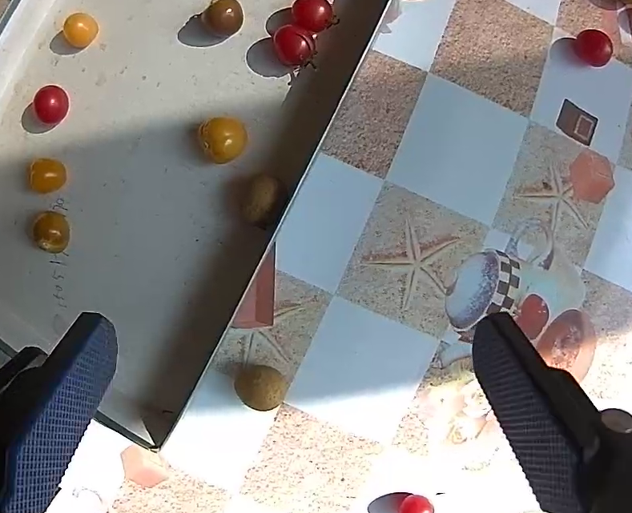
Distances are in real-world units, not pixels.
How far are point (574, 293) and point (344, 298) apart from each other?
133mm

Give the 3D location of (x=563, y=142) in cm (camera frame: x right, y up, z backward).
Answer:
(14.4, 6.1, -25.3)

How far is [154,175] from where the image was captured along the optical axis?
0.258 m

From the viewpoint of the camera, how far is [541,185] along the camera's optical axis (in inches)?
10.01

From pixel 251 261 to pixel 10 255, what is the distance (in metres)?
0.153

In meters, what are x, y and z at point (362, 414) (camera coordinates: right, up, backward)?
(0.026, -0.088, -0.262)

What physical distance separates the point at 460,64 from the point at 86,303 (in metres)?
0.253

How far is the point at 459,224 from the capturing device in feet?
0.842

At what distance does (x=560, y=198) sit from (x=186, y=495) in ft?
0.907

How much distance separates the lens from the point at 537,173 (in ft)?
0.834

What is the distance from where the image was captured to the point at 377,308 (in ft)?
0.852

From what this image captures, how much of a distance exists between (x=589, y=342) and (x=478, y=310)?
7.6cm

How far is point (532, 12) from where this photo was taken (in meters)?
0.251

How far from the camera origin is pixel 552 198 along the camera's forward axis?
0.834 ft

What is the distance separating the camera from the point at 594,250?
0.254 metres

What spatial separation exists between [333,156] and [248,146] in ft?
0.150

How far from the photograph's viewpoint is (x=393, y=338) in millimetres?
260

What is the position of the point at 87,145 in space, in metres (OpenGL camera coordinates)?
(-0.132, 0.062, -0.258)
